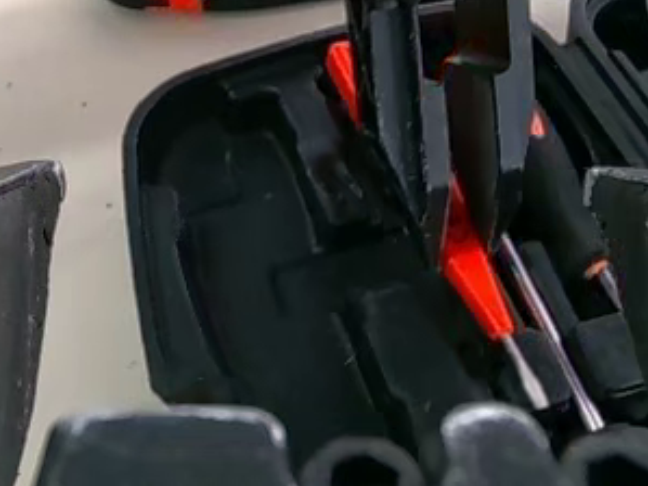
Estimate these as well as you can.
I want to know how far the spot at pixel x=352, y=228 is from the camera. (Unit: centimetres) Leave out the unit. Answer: 24.6
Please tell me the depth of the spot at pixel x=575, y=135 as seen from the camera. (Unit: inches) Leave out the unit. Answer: 10.0
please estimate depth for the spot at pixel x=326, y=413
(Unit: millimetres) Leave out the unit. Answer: 224
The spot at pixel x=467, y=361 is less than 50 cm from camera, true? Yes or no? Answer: yes
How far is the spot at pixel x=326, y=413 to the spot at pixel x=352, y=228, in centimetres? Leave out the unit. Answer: 5.3
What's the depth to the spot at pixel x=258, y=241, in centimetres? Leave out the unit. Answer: 25.3
